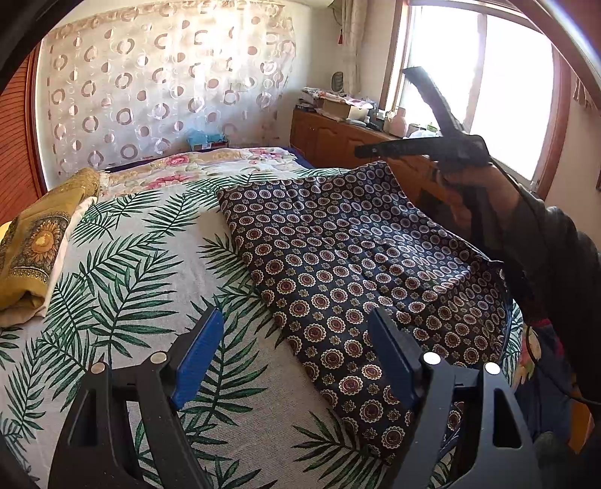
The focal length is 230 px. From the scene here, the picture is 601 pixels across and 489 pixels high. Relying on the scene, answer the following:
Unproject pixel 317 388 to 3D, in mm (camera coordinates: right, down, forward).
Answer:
(14, 85, 129)

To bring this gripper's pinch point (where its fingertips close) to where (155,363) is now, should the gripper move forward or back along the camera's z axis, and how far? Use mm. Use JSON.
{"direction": "back", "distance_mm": 65}

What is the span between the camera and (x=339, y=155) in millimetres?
1558

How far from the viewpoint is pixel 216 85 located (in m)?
1.37

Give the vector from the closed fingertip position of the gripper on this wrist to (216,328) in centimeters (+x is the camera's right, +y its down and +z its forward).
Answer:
(-3.7, 0.1, -2.8)

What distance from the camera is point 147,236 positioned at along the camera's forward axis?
220 millimetres

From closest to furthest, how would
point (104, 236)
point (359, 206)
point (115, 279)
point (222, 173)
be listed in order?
1. point (115, 279)
2. point (104, 236)
3. point (359, 206)
4. point (222, 173)

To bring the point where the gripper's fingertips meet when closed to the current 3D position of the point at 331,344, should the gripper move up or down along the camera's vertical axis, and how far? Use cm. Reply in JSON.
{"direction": "down", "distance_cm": 2.6}

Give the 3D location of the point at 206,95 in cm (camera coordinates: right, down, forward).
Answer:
(-68.2, -121.9, 139.4)

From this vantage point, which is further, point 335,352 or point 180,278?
point 180,278

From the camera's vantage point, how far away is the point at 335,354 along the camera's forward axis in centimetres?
14.1

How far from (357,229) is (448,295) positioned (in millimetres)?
127

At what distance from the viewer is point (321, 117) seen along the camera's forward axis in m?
1.58

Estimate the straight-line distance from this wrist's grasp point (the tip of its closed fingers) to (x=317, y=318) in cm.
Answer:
3.7

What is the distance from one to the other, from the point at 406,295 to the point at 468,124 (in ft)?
5.30

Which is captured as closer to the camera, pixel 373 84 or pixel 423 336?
pixel 423 336

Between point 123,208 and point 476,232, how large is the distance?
1.393 feet

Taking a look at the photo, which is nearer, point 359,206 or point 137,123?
point 359,206

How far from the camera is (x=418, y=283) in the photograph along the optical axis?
7.77 inches

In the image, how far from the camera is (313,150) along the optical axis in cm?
176.4

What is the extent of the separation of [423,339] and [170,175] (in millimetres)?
1068

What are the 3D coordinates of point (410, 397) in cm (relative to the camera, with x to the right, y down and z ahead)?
(3.9, 4.9, 6.1)

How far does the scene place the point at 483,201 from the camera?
15.9 centimetres

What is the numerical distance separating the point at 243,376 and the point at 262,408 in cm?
2.5

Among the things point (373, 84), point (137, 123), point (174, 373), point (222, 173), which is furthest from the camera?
point (373, 84)

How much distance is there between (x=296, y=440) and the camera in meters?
0.10

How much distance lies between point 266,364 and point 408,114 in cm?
173.7
